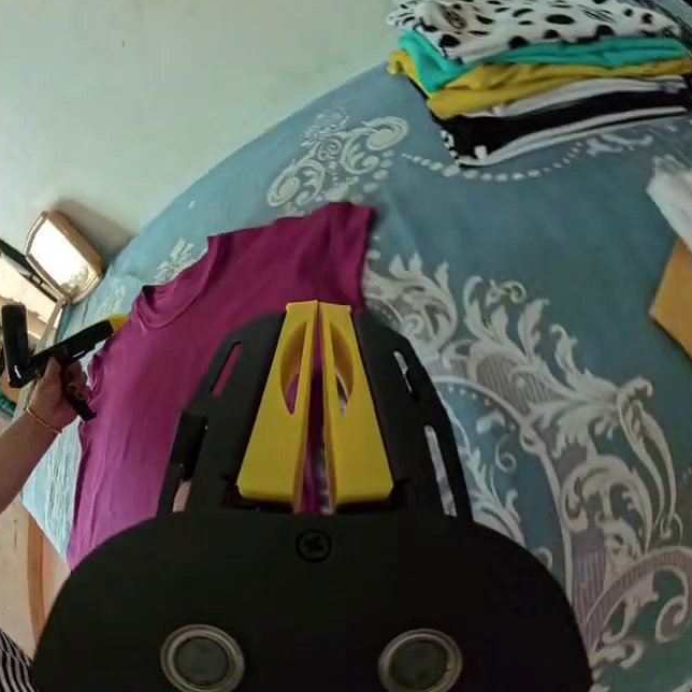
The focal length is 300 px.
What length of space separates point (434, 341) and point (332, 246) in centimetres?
14.9

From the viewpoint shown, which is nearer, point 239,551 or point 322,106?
point 239,551

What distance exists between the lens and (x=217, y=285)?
14.79 inches

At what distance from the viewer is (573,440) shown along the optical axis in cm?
13.8

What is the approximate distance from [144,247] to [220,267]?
48.7 cm

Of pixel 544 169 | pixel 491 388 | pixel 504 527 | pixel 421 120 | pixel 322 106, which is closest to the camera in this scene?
pixel 504 527

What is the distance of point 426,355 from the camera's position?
19.9cm

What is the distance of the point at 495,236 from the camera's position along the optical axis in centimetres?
20.7

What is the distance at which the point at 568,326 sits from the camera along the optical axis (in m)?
0.16

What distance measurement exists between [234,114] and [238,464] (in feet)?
2.54

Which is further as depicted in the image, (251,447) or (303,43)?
(303,43)

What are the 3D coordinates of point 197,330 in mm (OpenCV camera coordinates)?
(-192, -17, 358)

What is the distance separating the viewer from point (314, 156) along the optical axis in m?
0.40

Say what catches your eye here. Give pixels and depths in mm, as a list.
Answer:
- bedsheet (548, 241): 183 mm
- shirt (226, 294): 355 mm

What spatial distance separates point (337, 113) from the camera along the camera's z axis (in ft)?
1.42

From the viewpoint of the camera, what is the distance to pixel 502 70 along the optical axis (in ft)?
0.54

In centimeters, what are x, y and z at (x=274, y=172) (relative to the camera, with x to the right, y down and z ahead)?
(-11.7, -29.2, 44.4)

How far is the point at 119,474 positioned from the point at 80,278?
3.205 ft
